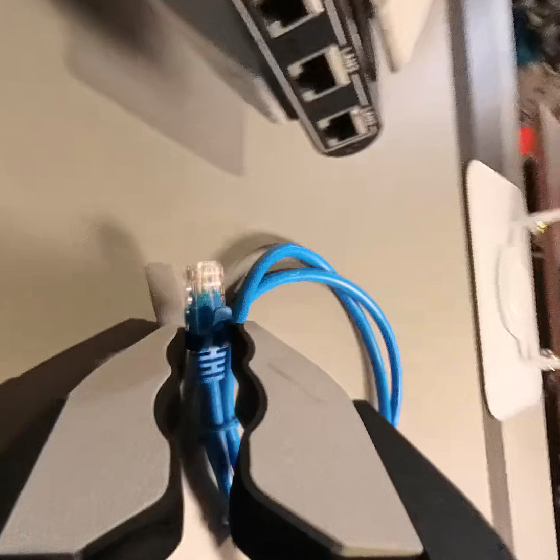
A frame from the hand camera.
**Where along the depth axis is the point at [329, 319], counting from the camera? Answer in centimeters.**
It's roughly 22.0 centimeters from the lens.

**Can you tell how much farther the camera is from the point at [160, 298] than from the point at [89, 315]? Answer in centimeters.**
About 2.2 centimeters.

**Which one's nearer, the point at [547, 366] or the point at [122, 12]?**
The point at [122, 12] is in front.

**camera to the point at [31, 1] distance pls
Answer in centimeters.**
The depth is 13.2 centimeters.

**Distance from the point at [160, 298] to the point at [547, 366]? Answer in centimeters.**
Looks like 41.4 centimeters.

